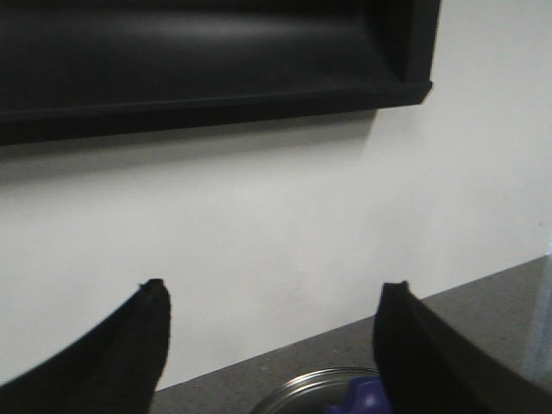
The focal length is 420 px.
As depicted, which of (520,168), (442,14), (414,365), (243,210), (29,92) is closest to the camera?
(414,365)

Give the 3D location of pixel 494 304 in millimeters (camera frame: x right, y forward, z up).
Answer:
(311, 612, -163)

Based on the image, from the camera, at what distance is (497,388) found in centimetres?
6.8

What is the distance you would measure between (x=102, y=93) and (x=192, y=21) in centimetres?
9.2

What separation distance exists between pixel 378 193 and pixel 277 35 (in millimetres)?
247

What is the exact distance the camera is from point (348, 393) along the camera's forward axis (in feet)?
0.767

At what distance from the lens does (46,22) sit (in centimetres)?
29.9

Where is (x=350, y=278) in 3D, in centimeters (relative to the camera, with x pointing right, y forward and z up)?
(9.7, 55.6, -11.5)

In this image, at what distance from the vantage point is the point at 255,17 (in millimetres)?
360

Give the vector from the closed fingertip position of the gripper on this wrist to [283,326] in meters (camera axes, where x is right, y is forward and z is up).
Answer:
(0.009, 0.414, -0.137)

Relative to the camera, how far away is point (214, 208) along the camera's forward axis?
1.437 feet

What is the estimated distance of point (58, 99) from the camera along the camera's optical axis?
0.958ft

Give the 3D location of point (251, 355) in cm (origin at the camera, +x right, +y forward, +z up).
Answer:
(-3.1, 52.2, -20.3)

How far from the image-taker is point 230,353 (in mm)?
506

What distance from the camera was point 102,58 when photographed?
31.5 cm

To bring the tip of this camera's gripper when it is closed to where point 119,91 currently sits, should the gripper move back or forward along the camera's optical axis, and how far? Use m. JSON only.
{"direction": "forward", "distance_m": 0.193}

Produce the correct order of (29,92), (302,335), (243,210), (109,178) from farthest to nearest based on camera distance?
1. (302,335)
2. (243,210)
3. (109,178)
4. (29,92)

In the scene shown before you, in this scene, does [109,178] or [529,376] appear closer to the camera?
[109,178]

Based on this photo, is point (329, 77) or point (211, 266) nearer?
point (329, 77)

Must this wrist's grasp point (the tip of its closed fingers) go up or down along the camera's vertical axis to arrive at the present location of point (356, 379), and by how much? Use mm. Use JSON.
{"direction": "down", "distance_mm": 73}

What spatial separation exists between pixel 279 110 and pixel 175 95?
91 millimetres

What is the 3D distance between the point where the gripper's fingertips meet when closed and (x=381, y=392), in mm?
151

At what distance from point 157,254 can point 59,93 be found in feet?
0.613

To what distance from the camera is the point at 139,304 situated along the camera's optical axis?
9.3 cm

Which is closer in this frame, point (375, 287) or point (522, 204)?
point (375, 287)

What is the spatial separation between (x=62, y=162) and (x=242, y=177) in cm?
16.7

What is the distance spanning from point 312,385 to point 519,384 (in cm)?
24.4
